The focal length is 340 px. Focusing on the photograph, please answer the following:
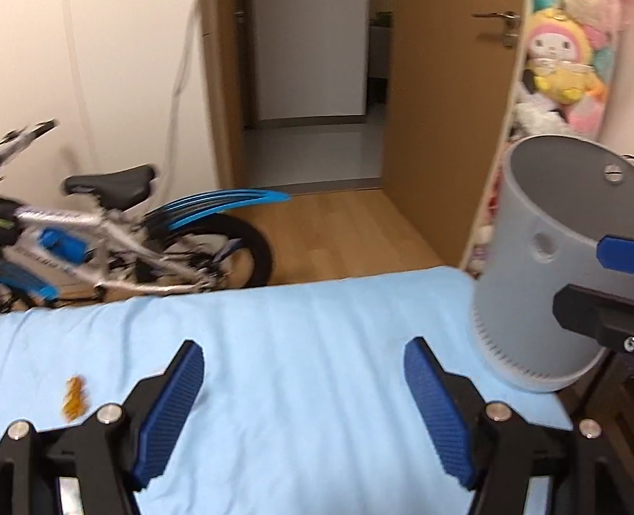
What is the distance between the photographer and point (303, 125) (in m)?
2.744

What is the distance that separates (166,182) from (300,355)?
32.30 inches

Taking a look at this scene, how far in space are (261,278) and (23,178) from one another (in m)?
0.942

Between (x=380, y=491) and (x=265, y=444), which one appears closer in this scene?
(x=380, y=491)

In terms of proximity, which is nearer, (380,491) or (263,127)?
(380,491)

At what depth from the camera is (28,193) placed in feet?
2.897

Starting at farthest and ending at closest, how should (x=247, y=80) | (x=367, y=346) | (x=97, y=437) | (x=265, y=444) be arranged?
1. (x=247, y=80)
2. (x=367, y=346)
3. (x=265, y=444)
4. (x=97, y=437)

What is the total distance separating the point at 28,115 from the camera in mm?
732

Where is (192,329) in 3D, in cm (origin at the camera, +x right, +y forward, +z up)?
(-19.1, 49.8, -11.1)

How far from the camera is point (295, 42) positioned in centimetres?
228.0

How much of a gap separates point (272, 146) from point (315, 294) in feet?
6.635

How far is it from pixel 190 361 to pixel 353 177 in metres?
1.992

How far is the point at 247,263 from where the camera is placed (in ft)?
3.776

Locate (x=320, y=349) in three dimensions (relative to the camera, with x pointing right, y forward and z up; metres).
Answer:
(0.005, 0.479, -0.132)

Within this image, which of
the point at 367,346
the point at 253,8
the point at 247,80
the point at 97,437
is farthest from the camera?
the point at 247,80

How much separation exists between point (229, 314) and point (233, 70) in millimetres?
1264

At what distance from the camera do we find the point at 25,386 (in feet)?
1.228

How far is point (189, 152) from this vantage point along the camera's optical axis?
98.4cm

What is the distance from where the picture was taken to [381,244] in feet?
4.891

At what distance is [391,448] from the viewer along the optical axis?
0.363 metres

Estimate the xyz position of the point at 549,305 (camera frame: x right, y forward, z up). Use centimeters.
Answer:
(24.7, 30.2, -5.0)

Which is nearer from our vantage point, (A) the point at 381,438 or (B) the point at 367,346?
(A) the point at 381,438

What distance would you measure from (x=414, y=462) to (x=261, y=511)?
187mm
